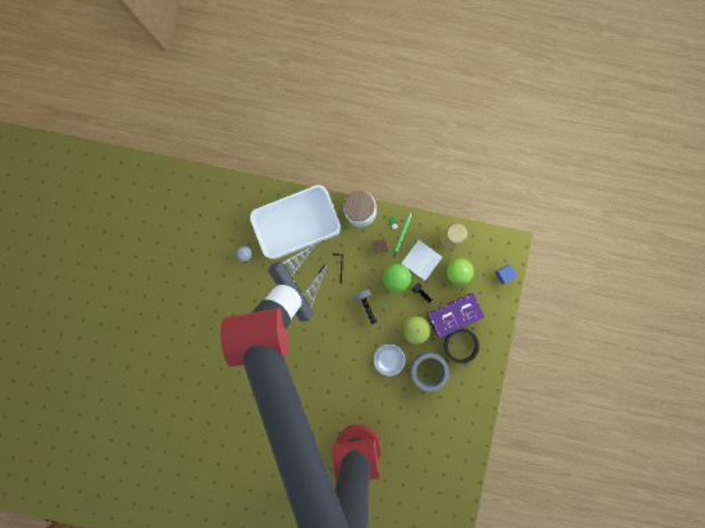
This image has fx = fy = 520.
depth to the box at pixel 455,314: 1.35 m
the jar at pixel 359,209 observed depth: 1.33 m
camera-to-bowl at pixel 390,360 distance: 1.41 m
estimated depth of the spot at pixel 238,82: 2.21 m
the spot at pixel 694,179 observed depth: 2.08 m
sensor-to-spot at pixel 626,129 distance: 2.11 m
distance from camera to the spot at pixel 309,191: 1.42 m
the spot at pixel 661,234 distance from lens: 2.08 m
